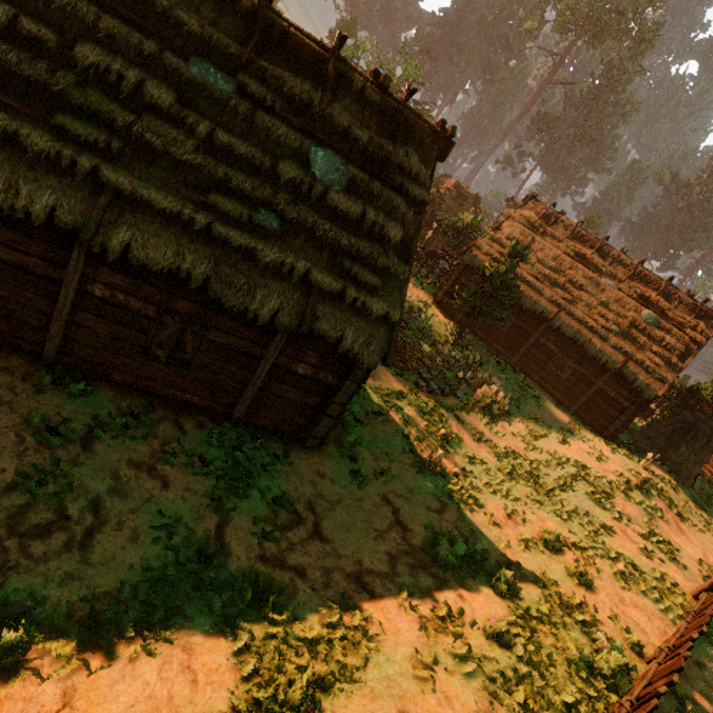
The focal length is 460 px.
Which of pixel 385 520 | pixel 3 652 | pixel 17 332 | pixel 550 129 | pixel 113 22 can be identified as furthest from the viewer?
pixel 550 129

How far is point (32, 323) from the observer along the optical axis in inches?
347

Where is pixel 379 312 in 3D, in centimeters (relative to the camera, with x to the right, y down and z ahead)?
(50, -96, 1009)

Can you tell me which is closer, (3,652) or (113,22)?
(3,652)

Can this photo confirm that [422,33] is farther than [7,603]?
Yes

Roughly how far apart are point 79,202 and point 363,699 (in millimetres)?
8679

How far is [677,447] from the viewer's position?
22334 mm

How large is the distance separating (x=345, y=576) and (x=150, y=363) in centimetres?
591

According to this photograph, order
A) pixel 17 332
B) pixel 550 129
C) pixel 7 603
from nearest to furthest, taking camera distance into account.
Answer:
pixel 7 603, pixel 17 332, pixel 550 129

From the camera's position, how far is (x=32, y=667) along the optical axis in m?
5.23

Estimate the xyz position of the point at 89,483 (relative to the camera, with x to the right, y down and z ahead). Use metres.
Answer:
(-4.49, 2.15, 7.56)

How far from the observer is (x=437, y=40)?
69.2 meters

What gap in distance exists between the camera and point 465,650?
280 inches

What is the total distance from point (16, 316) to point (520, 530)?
12.7 metres

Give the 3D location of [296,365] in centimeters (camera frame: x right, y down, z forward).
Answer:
(-137, 21, 1041)

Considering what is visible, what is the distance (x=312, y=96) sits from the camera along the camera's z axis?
10.1m

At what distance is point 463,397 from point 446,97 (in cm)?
7385

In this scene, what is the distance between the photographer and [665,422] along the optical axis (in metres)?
23.3

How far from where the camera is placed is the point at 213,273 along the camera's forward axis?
8.55 m

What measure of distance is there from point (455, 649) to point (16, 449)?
777cm

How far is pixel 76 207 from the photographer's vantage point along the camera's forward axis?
7.56 m

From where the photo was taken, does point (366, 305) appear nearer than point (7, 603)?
No

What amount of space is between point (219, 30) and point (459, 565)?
1208 centimetres
